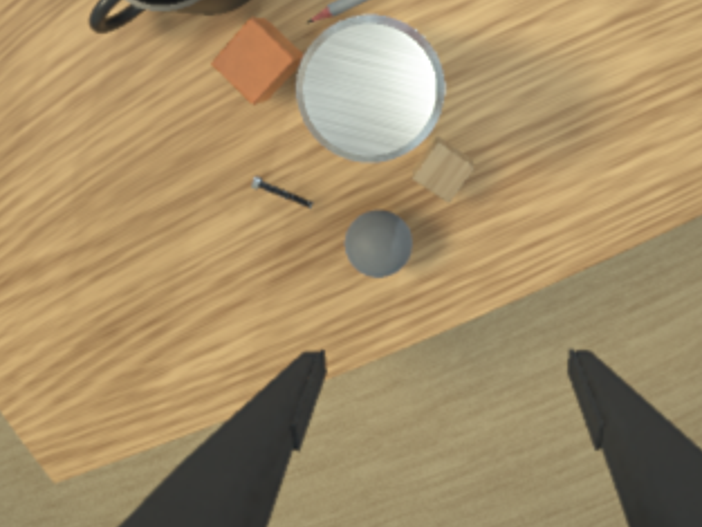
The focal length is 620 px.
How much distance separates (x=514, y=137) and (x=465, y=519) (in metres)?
1.32

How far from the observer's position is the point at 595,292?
1220 millimetres

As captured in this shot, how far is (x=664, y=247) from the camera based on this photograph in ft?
3.83

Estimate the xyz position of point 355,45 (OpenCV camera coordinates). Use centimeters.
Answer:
(0.0, -9.3, 25.6)

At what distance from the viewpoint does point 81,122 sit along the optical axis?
41.0 cm

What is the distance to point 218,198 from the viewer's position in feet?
1.37

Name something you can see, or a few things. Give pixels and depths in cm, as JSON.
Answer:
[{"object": "ball", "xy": [377, 243], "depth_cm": 37.0}, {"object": "can", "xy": [371, 88], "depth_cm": 26.1}, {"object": "bolt", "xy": [279, 191], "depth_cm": 40.3}, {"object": "cube", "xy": [442, 169], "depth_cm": 36.4}]

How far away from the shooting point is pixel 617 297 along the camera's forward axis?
1.22 meters

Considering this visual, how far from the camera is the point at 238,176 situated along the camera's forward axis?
0.41 metres

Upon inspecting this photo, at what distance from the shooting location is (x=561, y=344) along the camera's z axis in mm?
1269

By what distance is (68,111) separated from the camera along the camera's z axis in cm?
40.8

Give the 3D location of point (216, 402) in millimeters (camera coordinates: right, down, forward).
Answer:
(-107, 108, 475)
